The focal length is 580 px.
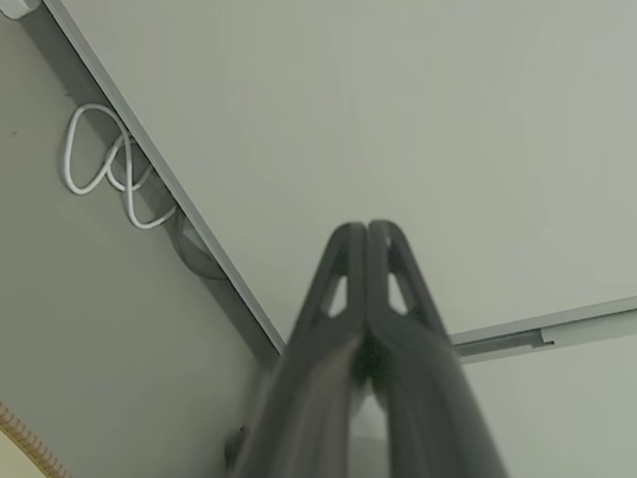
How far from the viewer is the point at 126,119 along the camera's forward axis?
793 millimetres

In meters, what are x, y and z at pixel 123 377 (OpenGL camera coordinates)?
(-0.243, -0.175, -0.772)

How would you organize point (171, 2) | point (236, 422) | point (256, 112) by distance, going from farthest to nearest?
point (236, 422) → point (256, 112) → point (171, 2)

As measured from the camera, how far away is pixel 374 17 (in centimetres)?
64.8

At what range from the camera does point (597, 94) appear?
2.147 ft

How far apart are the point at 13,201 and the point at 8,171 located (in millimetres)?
35

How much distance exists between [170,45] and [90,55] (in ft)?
0.35

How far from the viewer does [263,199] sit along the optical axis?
0.83m

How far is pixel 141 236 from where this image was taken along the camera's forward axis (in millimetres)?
868

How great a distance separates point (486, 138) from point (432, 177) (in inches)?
3.60

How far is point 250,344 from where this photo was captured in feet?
3.46

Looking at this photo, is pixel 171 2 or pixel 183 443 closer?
pixel 171 2

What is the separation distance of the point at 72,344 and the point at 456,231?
509mm

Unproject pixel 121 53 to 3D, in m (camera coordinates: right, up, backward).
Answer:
(-0.245, 0.233, -0.736)

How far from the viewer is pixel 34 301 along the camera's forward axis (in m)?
0.68

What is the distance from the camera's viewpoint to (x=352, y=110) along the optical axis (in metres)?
0.73

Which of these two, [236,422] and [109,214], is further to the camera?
[236,422]

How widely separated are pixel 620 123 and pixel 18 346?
0.73 m

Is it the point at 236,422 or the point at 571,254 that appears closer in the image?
the point at 571,254

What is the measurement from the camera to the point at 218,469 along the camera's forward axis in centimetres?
89.4

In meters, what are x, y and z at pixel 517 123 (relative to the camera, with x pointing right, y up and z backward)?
(0.251, 0.145, -0.696)

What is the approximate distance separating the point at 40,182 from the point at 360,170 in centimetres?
39.3

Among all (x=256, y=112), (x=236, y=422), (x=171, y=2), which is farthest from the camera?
(x=236, y=422)
